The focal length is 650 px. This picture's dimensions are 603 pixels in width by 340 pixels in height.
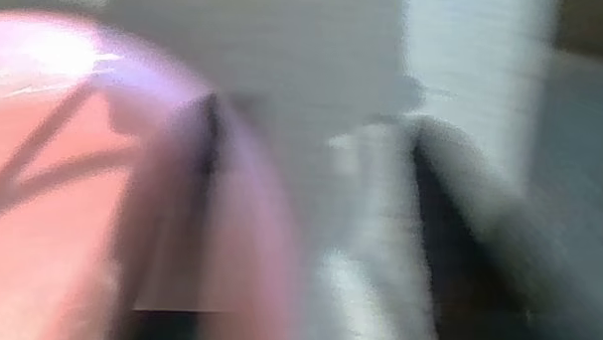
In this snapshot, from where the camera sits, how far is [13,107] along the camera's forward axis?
0.745 feet

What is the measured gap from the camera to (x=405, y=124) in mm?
268

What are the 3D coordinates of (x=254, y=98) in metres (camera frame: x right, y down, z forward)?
(-0.019, -0.028, 0.253)

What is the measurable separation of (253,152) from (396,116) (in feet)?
0.204

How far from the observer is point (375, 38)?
0.878ft

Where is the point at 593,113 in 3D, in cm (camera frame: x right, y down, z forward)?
(12.7, -2.5, 28.9)

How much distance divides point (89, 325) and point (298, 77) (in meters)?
0.125

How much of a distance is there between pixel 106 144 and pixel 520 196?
17.0 cm

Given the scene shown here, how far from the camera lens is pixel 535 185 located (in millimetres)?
280

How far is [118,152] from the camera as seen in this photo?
0.768 ft

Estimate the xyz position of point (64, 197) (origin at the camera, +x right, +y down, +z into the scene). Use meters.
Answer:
(-0.088, 0.010, 0.231)

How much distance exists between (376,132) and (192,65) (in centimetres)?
8.0

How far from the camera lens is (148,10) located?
24.5cm

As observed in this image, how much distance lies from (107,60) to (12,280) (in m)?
0.087

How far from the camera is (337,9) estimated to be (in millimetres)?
265

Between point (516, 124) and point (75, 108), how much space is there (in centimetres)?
18.1

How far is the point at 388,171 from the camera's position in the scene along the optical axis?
26.6cm

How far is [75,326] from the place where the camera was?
23.1 centimetres
